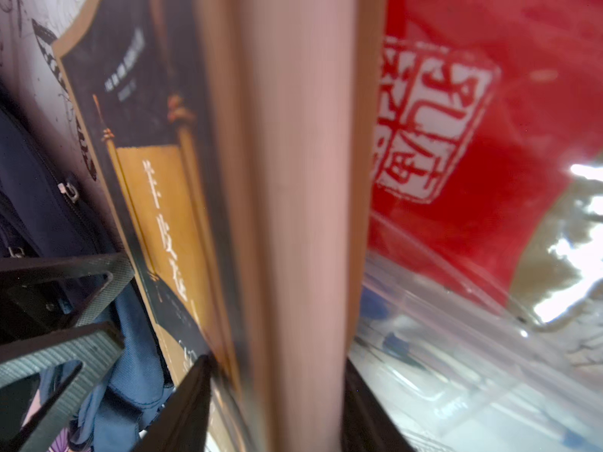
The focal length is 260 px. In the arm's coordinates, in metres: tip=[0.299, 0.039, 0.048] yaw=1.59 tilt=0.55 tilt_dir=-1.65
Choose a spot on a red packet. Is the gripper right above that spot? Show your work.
Red packet: pixel (465, 118)
Spot straight below the gripper: (300, 318)
Gap right in the picture ≈ 0.042 m
Gap up in the picture ≈ 0.080 m
Picture right, in the arm's axes = (cos(yaw), sin(yaw)) = (cos(1.59), sin(1.59)) = (-0.019, 1.000)
Picture up, in the arm's axes = (-sin(yaw), cos(yaw)) = (-1.000, -0.019)
Move = gap right × picture right + gap up × picture up = 0.042 × (-0.019, 1.000) + 0.080 × (-1.000, -0.019) = (-0.081, 0.040) m
New position = tip + move = (0.299, 0.039) + (-0.081, 0.040) = (0.218, 0.079) m
Distance to move = √((-0.081)² + 0.040²) = 0.090 m
Lined up (within 0.02 m)? 0.090 ≥ 0.02, so no
